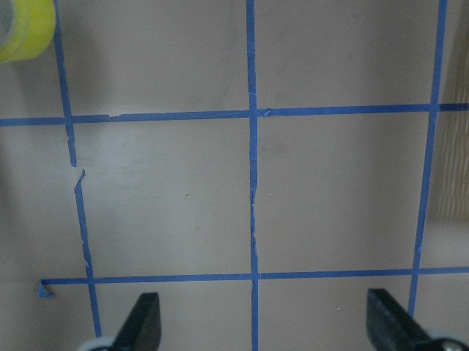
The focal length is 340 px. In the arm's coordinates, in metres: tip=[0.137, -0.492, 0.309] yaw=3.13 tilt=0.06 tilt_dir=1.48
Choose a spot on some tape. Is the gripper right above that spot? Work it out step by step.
Tape: pixel (30, 33)
Where the gripper would land: (246, 177)
Offset right in the picture ~ -0.235 m
Offset up in the picture ~ 0.178 m
Picture right, in the arm's axes = (cos(yaw), sin(yaw)) = (cos(3.13), sin(3.13)) = (-1.000, 0.012)
Picture up, in the arm's axes = (-sin(yaw), cos(yaw)) = (-0.012, -1.000)
Move = offset right * picture right + offset up * picture up = -0.235 * (-1.000, 0.012) + 0.178 * (-0.012, -1.000) = (0.233, -0.181) m
Target = tip + move = (0.137, -0.492) + (0.233, -0.181) = (0.370, -0.673) m
Distance to move = sqrt(0.233**2 + (-0.181)**2) = 0.295 m
Lined up (within 0.02 m)? 0.295 >= 0.02, so no
